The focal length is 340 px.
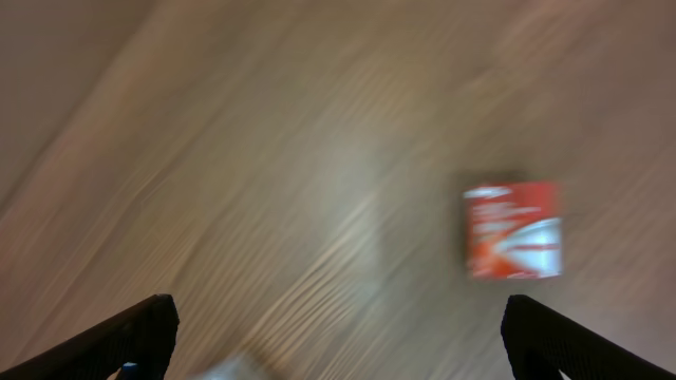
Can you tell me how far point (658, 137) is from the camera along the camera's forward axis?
1.047 feet

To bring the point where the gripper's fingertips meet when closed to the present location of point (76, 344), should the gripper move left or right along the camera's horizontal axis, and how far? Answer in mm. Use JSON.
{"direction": "left", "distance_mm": 49}

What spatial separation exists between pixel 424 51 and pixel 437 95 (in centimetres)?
5.2

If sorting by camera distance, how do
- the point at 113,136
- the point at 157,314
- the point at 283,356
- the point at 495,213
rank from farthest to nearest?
the point at 113,136 → the point at 283,356 → the point at 495,213 → the point at 157,314

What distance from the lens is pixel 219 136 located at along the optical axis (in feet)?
1.35

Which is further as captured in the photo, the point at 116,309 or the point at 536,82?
the point at 116,309

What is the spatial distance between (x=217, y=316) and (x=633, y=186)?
453mm

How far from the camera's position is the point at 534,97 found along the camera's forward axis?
34.3 cm

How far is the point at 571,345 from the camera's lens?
67 millimetres

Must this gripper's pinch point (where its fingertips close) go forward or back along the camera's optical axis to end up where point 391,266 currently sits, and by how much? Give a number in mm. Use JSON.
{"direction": "forward", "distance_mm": 267}

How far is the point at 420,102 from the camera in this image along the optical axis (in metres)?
0.37

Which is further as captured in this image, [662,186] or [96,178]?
[96,178]

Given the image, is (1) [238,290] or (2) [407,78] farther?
(1) [238,290]

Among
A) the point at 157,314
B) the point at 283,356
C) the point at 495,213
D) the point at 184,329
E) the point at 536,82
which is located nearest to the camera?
the point at 157,314

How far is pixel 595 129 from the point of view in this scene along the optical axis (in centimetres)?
33.0

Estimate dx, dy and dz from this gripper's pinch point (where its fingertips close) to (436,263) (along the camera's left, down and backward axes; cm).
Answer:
(-10.5, 4.2, -25.8)

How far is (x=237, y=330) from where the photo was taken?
39.2 cm

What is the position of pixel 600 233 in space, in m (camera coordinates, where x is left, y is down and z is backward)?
(-0.254, 0.043, -0.325)

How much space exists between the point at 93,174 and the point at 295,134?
0.917 ft

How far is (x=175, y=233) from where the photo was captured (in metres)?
0.41

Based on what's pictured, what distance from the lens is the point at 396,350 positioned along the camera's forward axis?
0.35 m

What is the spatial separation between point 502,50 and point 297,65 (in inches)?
8.72

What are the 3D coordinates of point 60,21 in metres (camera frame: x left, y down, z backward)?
(0.380, -0.231, -0.470)

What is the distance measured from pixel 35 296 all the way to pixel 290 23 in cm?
48.6

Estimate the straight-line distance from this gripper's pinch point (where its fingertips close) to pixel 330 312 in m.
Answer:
0.29

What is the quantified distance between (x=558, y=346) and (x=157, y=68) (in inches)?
19.39

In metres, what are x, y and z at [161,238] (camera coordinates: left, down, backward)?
(0.214, 0.061, -0.419)
